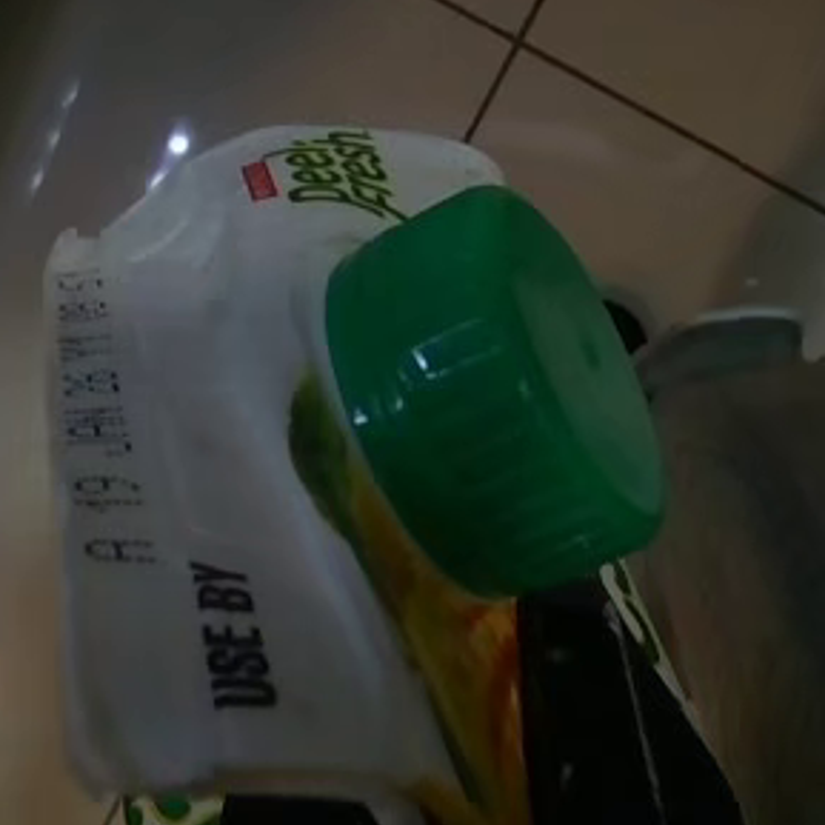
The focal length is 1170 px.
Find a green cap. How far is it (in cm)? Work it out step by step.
Pixel: (483, 378)
Opposite edges: (411, 221), (573, 577)
Apparent size = sqrt((573 - 411)**2 + (577 - 221)**2) = 391 px
Actual size ~ 2.3 cm
Distance from the camera = focal length * actual size / apparent size = 1170 * 2.3 / 391 = 6.9 cm
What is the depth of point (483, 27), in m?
0.623
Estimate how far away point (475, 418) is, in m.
0.064
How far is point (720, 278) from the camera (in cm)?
62.6
